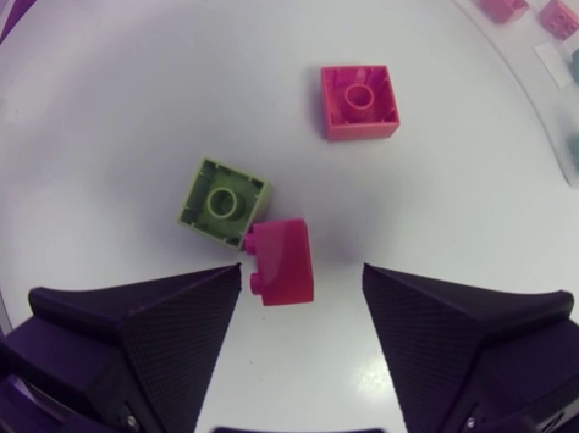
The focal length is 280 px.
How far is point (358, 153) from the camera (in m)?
0.14
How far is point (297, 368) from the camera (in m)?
0.12
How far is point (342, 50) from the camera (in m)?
0.14
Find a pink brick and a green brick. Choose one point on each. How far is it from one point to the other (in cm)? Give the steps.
Pink brick: at (505, 6), depth: about 12.0 cm
Green brick: at (227, 200), depth: about 11.9 cm
Difference across the image: about 22.1 cm
Depth difference = 12.0 - 11.9 = 0.1 cm
Distance = sqrt(difference across the image^2 + depth difference^2) = sqrt(22.1^2 + 0.1^2) = 22.1 cm
